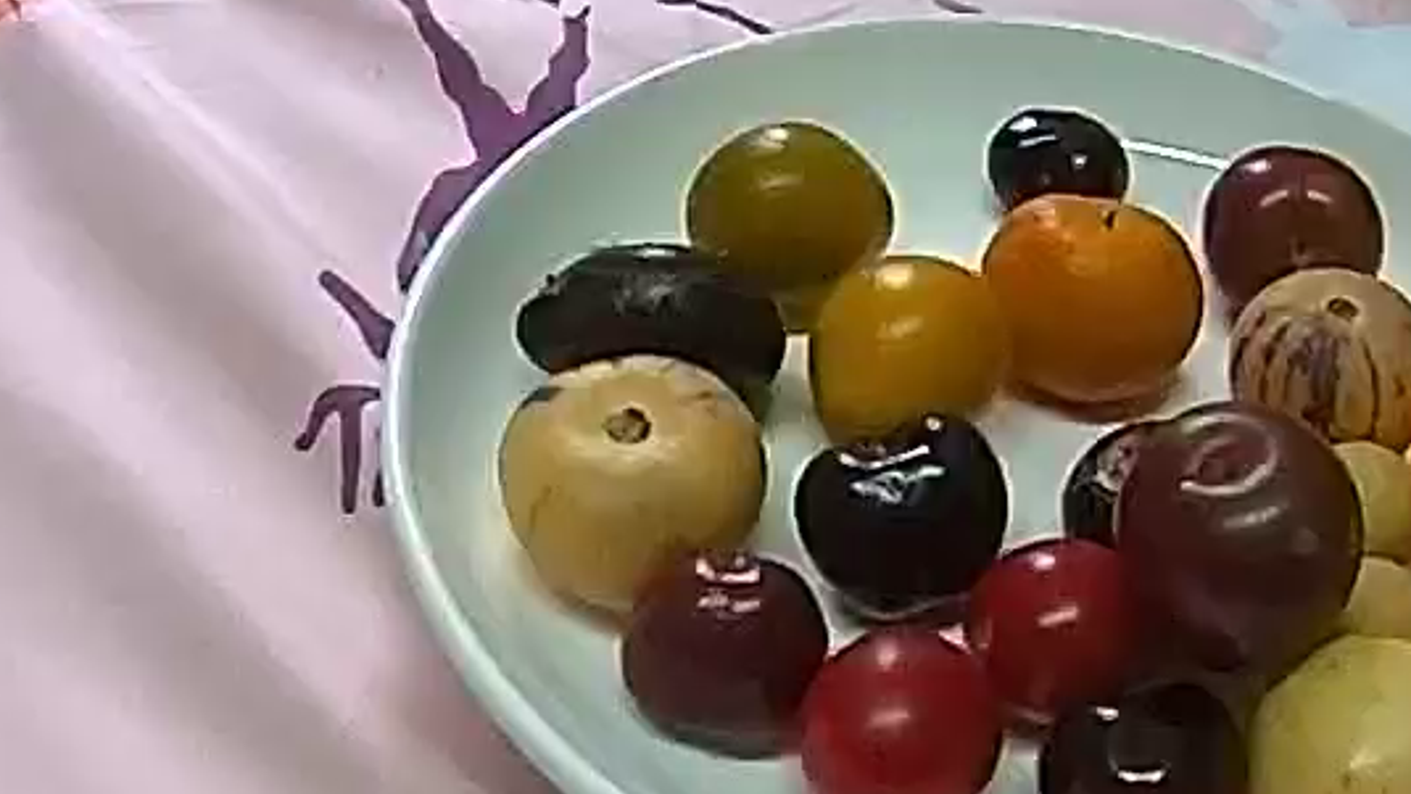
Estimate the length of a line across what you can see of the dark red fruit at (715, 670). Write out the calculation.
Physical size ≈ 3.1 cm
Edges: (692, 742), (754, 554)
Size in the image = √((754 - 692)² + (742 - 554)²) = 198 px
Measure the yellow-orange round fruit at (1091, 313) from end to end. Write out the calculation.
Physical size ≈ 4.1 cm
Edges: (1084, 408), (1101, 203)
Size in the image = √((1101 - 1084)² + (408 - 203)²) = 206 px
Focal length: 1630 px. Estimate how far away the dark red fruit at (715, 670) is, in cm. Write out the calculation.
Distance = focal length × physical size / size in the image = 1630 × 3.1 / 198 = 25.5 cm
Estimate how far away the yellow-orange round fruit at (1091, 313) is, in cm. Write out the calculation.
Distance = focal length × physical size / size in the image = 1630 × 4.1 / 206 = 32.4 cm
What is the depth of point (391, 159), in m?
0.407
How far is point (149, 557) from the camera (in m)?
0.313
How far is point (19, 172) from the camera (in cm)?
41.5
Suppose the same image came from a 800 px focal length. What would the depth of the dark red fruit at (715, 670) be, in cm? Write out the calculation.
Distance = focal length × physical size / size in the image = 800 × 3.1 / 198 = 12.5 cm
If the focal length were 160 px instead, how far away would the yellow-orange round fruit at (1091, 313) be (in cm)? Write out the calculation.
Distance = focal length × physical size / size in the image = 160 × 4.1 / 206 = 3.2 cm
